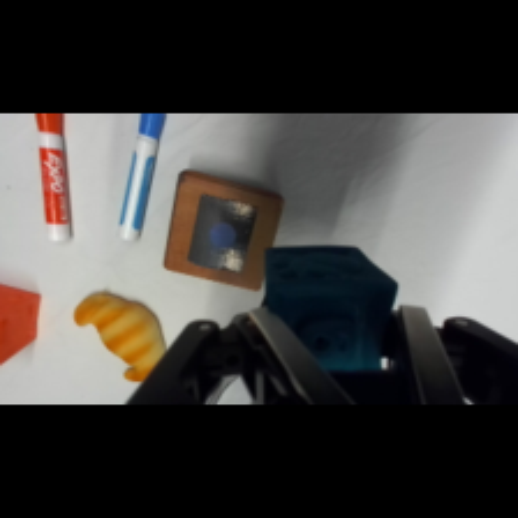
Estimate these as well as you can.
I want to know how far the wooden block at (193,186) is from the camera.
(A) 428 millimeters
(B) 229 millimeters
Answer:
B
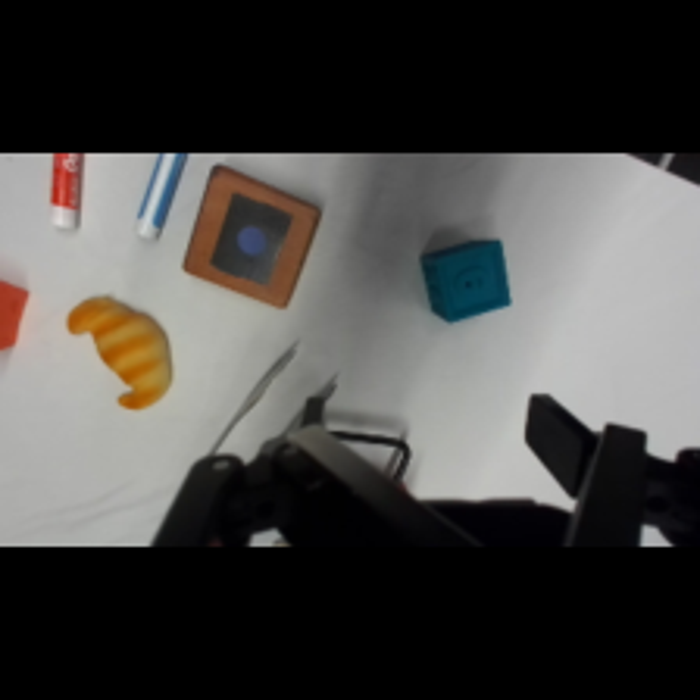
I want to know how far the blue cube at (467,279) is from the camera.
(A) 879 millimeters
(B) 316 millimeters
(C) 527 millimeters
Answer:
B
